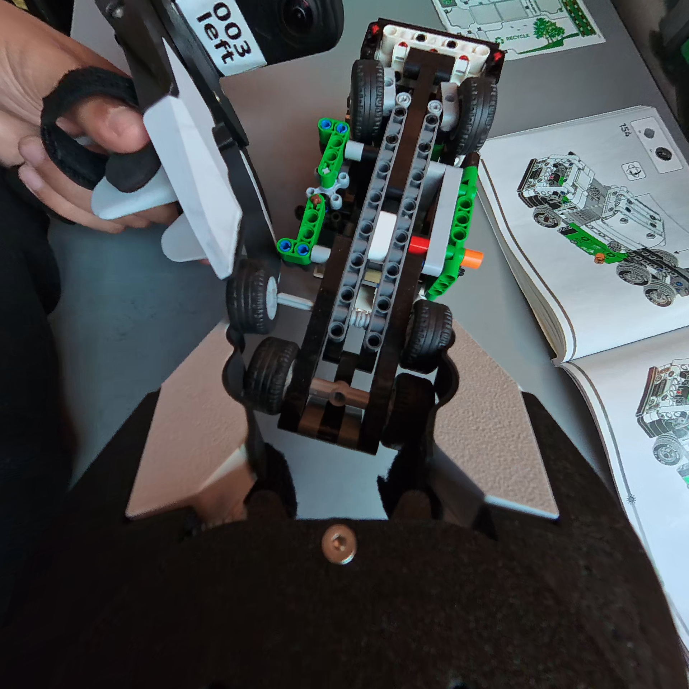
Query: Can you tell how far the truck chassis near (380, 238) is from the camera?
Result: 127 mm.
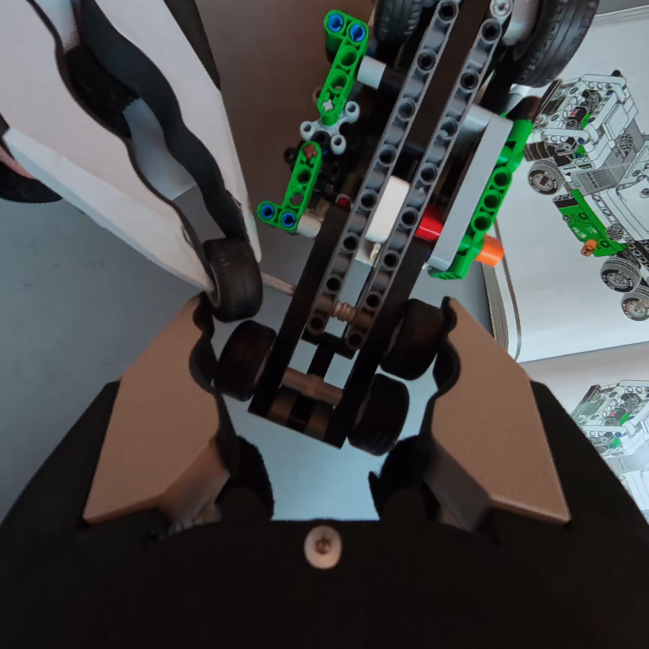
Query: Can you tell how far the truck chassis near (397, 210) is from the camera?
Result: 113 mm.
